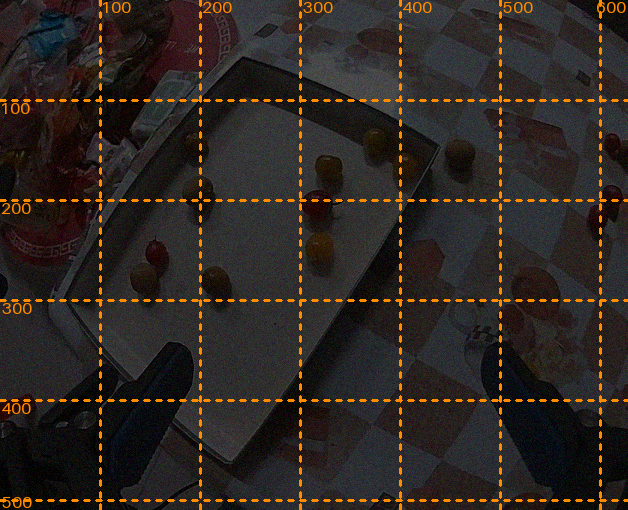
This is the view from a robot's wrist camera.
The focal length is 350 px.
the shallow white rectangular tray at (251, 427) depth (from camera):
246mm
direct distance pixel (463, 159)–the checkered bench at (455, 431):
225mm
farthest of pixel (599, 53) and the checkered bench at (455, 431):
Pixel (599, 53)
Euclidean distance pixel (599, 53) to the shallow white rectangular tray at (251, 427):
606mm
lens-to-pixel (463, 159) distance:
263mm
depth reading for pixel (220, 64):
340mm
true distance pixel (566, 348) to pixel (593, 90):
310mm
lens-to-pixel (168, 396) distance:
94mm
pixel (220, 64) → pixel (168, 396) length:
364mm
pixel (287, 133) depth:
302mm
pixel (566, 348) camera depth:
231mm
